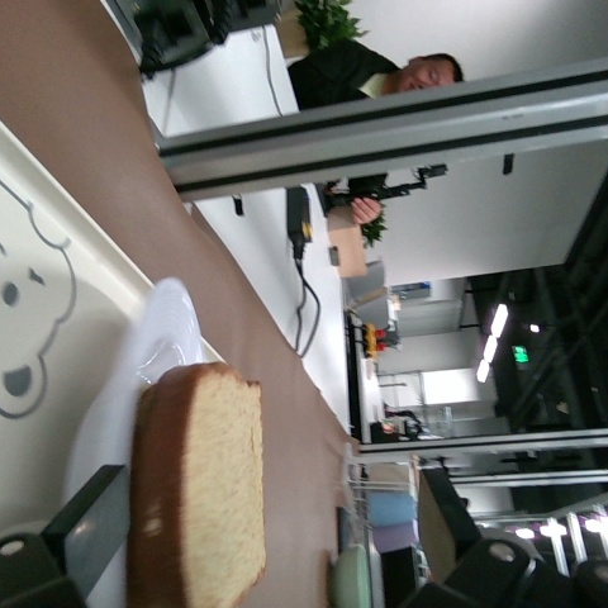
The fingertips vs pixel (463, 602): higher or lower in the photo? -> higher
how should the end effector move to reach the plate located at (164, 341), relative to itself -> 7.3 centimetres left, then 3.3 centimetres up, then 12.6 centimetres forward
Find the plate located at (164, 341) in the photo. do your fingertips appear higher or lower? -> lower
